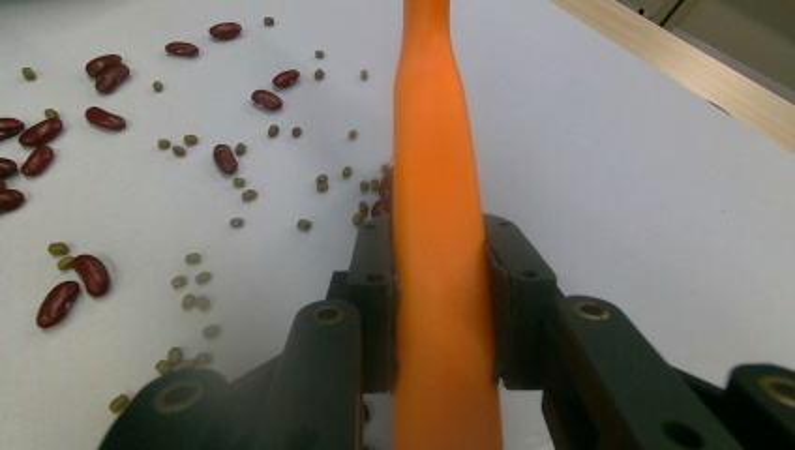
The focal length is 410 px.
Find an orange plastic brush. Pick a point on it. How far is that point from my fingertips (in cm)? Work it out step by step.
Where the fingertips would meet: at (428, 255), depth ≈ 11.2 cm
Orange plastic brush: at (437, 233), depth ≈ 8.5 cm
Ahead = object depth − fingertip depth = 8.5 − 11.2 = -2.7 cm
Right of the fingertips ≈ 0.0 cm
Down from the fingertips ≈ -0.7 cm
Distance = √(ahead² + right² + down²) = √((-2.7)² + 0.0² + (-0.7)²) = 2.8 cm
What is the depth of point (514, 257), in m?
0.082
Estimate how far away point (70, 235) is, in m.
0.148
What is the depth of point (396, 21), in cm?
24.4
